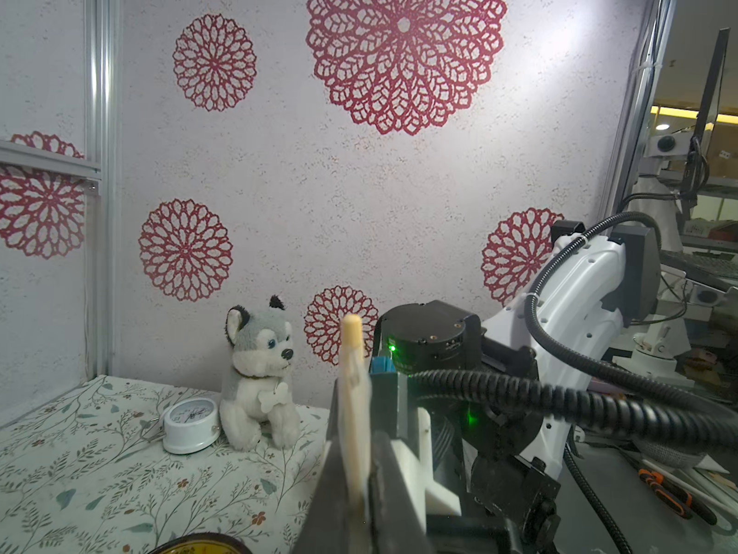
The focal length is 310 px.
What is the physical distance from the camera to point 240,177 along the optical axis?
644 millimetres

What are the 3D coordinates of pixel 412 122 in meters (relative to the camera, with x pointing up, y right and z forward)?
(0.285, 0.084, 0.606)

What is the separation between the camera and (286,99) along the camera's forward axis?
615 mm

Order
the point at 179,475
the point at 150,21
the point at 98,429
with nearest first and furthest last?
1. the point at 179,475
2. the point at 98,429
3. the point at 150,21

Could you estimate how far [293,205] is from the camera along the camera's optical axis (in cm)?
64.6

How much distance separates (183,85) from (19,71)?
0.763 ft

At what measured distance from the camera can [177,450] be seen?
459mm

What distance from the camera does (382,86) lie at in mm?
600

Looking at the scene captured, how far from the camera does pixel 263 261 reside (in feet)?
2.195

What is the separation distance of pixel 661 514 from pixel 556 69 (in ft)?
2.401

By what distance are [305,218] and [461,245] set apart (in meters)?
0.328

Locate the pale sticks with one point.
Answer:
[353,364]

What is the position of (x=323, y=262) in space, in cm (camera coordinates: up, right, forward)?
(2.9, -9.9, 66.2)

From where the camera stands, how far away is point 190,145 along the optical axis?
639mm

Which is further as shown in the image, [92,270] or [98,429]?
[92,270]

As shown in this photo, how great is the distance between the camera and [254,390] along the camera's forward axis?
0.513 meters

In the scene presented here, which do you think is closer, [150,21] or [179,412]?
[179,412]

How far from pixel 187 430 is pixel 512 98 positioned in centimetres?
77.7
